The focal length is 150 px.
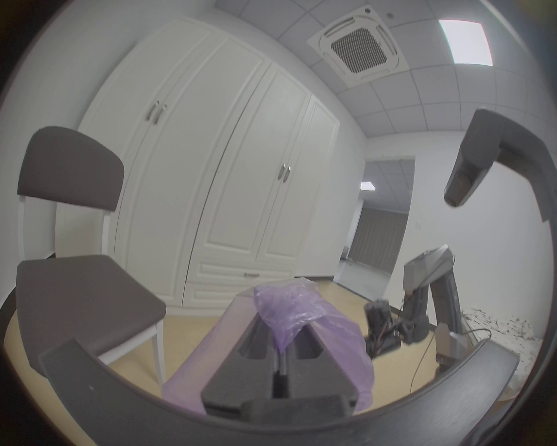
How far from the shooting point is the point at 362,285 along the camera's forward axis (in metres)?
2.780

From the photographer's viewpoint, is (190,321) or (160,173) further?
(190,321)

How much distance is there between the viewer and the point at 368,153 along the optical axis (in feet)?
8.120

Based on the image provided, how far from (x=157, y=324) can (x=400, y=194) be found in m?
5.977

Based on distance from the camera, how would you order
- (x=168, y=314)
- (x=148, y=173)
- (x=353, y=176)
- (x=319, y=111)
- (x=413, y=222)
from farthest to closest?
1. (x=353, y=176)
2. (x=413, y=222)
3. (x=319, y=111)
4. (x=168, y=314)
5. (x=148, y=173)

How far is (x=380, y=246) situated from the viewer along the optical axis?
5.005 metres

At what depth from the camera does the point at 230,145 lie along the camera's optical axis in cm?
72.7

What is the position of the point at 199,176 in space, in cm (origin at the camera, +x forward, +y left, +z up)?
(67.7, 39.4, 23.2)

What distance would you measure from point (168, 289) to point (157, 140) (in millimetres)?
767

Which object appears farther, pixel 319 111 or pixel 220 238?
pixel 319 111

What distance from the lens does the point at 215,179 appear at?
0.727 m

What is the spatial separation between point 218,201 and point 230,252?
11.68 inches

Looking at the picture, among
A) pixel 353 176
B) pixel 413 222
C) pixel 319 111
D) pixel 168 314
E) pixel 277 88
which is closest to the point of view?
pixel 168 314

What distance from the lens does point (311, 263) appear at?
216.4cm

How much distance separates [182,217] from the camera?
0.667 m

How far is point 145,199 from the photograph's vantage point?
0.550 m

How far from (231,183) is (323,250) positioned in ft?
6.189

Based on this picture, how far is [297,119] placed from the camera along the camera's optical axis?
922 mm

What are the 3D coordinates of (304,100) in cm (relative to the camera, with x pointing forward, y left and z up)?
(92.1, -19.8, 92.8)

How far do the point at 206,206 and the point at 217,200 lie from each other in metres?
0.064

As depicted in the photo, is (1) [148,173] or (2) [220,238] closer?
(1) [148,173]

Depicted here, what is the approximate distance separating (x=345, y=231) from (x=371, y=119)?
2059mm

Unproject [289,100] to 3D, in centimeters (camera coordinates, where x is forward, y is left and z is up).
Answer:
(85.5, -7.6, 85.1)
